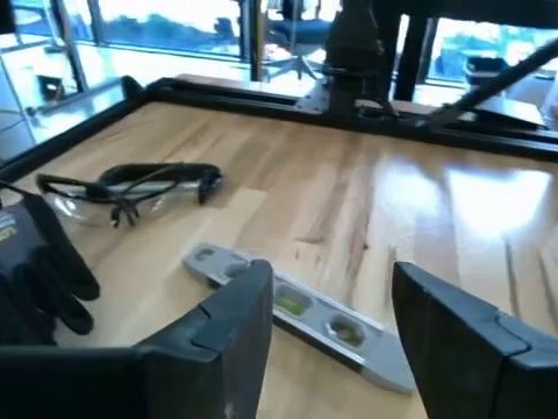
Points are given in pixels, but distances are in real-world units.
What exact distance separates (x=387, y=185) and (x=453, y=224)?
101 mm

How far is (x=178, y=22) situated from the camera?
344.3 centimetres

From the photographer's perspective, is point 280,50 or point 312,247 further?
point 280,50

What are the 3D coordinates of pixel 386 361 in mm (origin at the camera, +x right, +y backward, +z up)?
(79, -272, -111)

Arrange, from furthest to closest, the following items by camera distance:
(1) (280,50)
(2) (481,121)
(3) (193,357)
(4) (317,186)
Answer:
(1) (280,50) > (2) (481,121) > (4) (317,186) > (3) (193,357)

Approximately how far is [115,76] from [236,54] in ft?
3.506

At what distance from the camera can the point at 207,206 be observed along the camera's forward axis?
44.7 cm

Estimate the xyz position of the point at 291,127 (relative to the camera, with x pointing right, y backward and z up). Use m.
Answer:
(0.021, -0.640, 0.139)

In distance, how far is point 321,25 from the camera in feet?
8.821

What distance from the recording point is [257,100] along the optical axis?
714mm

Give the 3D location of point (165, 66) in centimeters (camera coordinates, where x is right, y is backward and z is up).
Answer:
(-102.7, -344.1, 129.2)

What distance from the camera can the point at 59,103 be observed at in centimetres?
262.3

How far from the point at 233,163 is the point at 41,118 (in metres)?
2.465

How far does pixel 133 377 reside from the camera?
0.117 feet

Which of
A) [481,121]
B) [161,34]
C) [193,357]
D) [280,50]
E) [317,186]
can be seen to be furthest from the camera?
[161,34]

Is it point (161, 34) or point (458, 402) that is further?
point (161, 34)

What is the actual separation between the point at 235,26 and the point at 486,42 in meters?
2.140

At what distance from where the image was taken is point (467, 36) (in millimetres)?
3099

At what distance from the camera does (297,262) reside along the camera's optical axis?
0.374m

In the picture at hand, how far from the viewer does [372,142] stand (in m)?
0.601

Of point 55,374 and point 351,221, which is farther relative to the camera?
point 351,221

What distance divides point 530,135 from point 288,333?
0.530 meters

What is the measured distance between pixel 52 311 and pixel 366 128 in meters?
0.511
